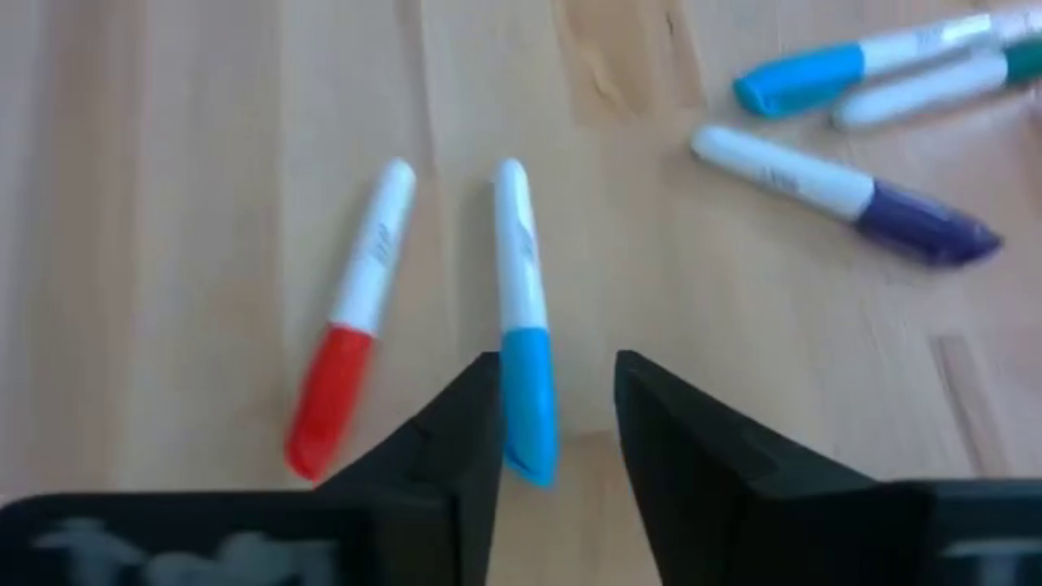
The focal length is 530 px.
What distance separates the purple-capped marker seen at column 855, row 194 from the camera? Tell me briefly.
Depth: 14.6 cm.
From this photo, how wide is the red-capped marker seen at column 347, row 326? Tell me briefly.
Probably around 1.3 cm.
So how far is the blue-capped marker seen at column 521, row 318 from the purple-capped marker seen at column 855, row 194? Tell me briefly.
About 10.0 cm, straight-line.
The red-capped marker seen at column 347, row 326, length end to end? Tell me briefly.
Looks like 9.1 cm.
